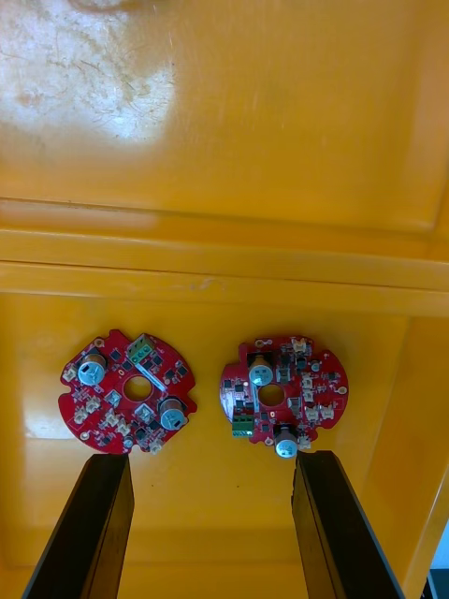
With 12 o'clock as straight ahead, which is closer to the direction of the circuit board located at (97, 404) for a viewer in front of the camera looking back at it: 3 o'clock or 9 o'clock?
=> 3 o'clock.
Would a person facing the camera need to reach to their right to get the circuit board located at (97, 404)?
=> Yes.
